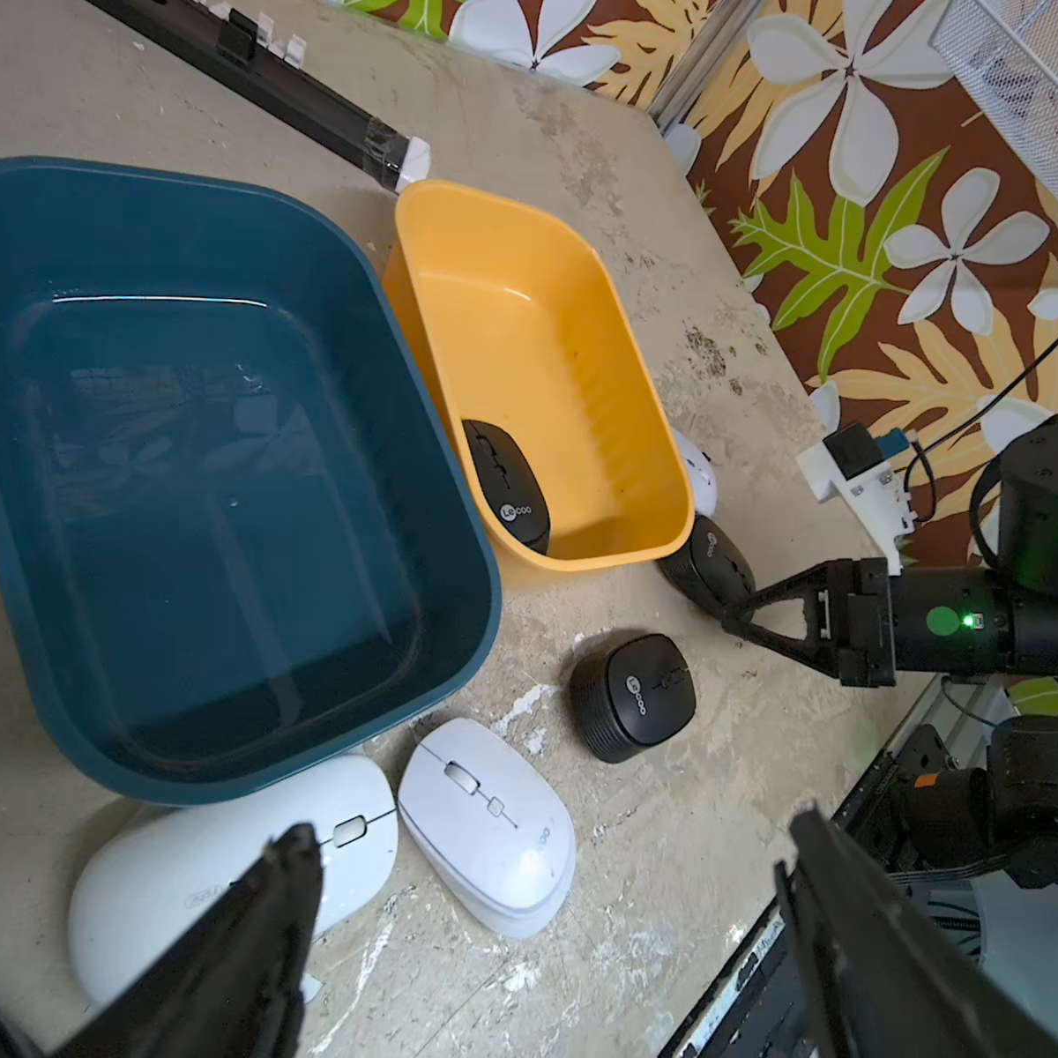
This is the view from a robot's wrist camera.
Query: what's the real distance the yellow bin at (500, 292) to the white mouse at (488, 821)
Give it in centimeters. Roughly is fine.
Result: Around 34 centimeters.
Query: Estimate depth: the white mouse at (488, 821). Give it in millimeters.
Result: I'd estimate 265 millimeters.
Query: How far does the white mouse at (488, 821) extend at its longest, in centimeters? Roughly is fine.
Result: Estimated 9 centimeters.
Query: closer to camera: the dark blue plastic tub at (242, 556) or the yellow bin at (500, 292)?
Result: The dark blue plastic tub, I think.
